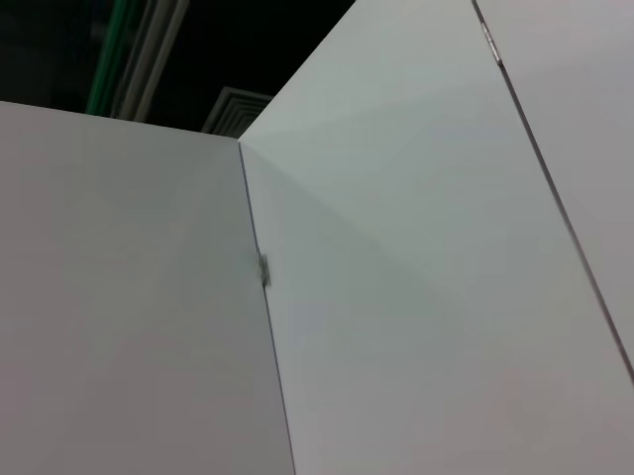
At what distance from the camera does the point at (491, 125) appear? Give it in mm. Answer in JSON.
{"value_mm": 511}
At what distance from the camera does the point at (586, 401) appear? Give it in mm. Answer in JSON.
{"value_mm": 425}
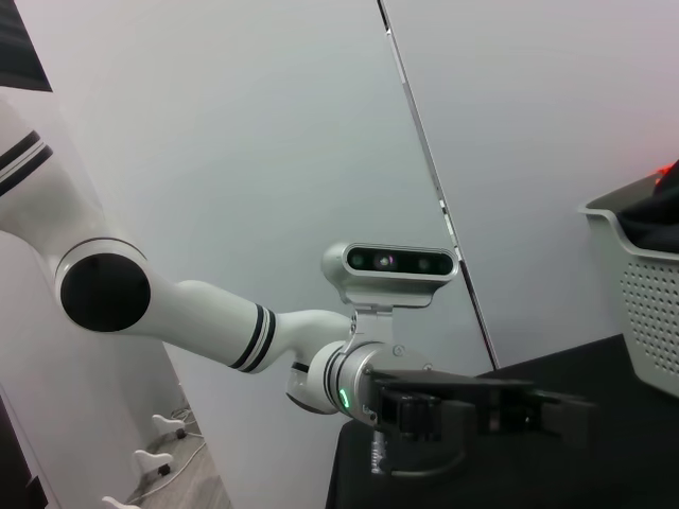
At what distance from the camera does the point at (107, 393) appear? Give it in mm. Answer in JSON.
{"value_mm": 2069}
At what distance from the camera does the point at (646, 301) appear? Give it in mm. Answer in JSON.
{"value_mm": 580}
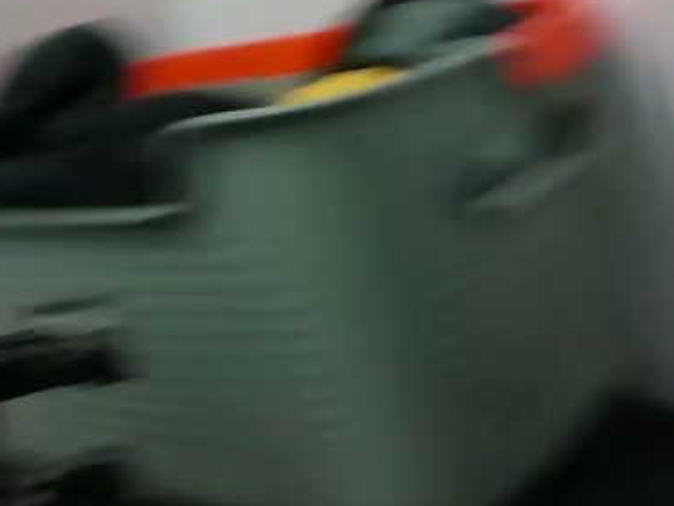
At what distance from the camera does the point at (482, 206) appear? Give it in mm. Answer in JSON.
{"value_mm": 461}
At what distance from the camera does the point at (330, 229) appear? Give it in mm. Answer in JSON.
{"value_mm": 409}
